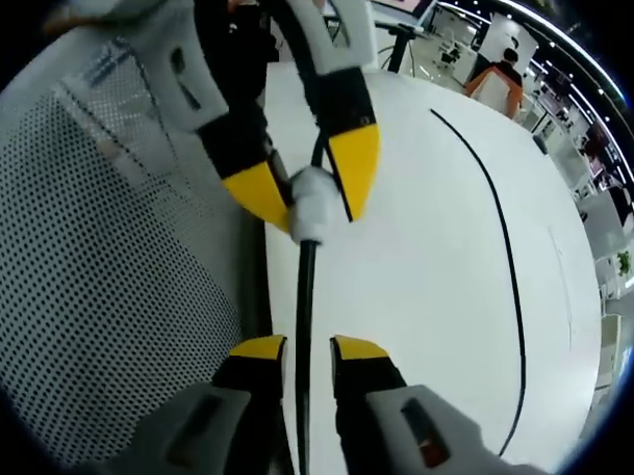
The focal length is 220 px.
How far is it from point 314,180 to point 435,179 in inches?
9.37

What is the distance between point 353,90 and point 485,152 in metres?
0.434

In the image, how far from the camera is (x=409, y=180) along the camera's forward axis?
246 mm

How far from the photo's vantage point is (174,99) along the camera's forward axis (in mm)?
53

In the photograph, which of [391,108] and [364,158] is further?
[391,108]

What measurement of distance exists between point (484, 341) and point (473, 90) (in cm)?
316.5

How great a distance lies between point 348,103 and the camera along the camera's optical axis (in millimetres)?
65

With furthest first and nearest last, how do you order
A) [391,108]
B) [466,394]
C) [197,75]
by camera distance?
[391,108] → [466,394] → [197,75]

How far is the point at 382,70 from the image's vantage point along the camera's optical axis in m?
0.409

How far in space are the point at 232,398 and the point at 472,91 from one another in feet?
10.785

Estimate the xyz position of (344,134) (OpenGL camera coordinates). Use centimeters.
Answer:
(1.0, 3.7, -7.2)

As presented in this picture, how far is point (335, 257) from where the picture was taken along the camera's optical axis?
0.194 metres

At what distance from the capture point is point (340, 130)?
72 mm

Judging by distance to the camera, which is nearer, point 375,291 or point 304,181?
point 304,181

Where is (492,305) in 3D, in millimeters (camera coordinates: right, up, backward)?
(210, -79, -190)

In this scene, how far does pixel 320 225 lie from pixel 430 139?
1.035ft

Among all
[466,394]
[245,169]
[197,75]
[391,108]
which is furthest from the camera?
[391,108]

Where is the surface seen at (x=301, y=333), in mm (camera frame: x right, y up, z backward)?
(-7, -42, -90)

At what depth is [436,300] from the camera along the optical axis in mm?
187

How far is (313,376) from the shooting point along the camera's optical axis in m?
0.149

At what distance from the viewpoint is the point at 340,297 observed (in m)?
0.180

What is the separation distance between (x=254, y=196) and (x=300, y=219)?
0.021 m

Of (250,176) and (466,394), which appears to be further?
(466,394)
